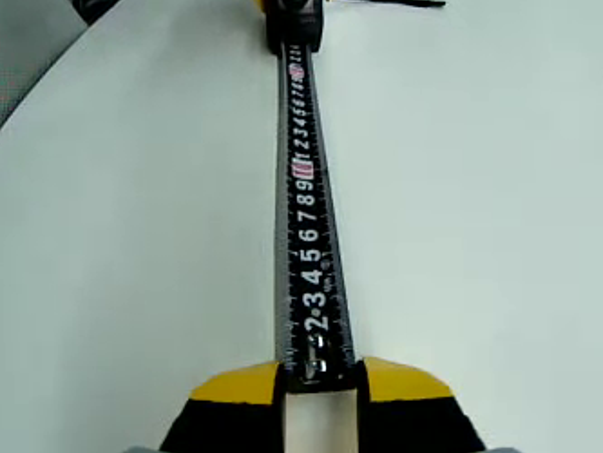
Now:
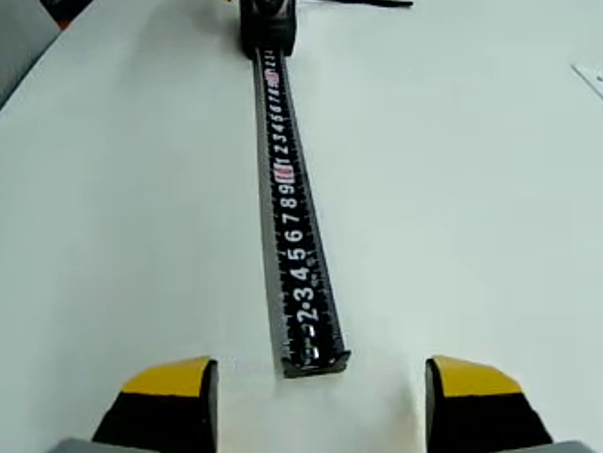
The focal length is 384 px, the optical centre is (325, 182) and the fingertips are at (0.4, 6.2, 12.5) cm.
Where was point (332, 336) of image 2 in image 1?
[342, 348]
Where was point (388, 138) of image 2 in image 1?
[417, 137]
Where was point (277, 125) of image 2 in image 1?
[299, 120]
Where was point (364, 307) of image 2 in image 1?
[382, 316]
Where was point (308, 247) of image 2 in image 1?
[324, 248]
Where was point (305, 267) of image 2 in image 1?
[318, 269]
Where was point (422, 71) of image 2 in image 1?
[455, 71]
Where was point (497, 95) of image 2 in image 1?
[533, 97]
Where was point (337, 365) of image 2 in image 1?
[347, 380]
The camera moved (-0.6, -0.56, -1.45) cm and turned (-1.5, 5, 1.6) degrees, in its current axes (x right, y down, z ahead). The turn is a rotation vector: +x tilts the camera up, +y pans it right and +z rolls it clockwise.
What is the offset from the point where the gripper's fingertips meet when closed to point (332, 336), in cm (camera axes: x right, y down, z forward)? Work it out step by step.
In image 1: (342, 348)
Lens distortion: small
Corrected for the turn = (342, 348) rotated by (1.5, -5, -1.6) degrees = (313, 336)
Parallax in x = 313 - 332 = -19 px
Pixels from centre = 313 - 325 = -12 px
Depth = (focal length × move right - pixels from centre × move ahead) / parallax = (384 × (-0.6) - (-12) × (-1.45)) / (-19) = (-230.4 - 17.4) / (-19) = -247.8 / (-19) = 13.0 cm
Right of the camera ≈ 0.2 cm
Down from the camera ≈ 5.5 cm
From the fingertips = (right, down, depth) - fingertips = (0.2, 5.5, 13.0) - (0.4, 6.2, 12.5) = (-0.2, -0.7, 0.5) cm
Between the fingers? yes
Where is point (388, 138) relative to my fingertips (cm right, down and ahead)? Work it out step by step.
In image 1: (417, 137)
Lens distortion: too large to triangulate
Depth by eye ≈ 24.1 cm
Right of the camera = (x - centre x) × depth / focal length = (388 - 325) × 24.1 / 384 = 4.0 cm
Down from the camera = (y - centre y) × depth / focal length = (138 - 182) × 24.1 / 384 = -2.8 cm
From the fingertips = (right, down, depth) - fingertips = (4.0, -2.8, 24.1) - (0.4, 6.2, 12.5) = (3.6, -9.0, 11.6) cm
Between the fingers? no
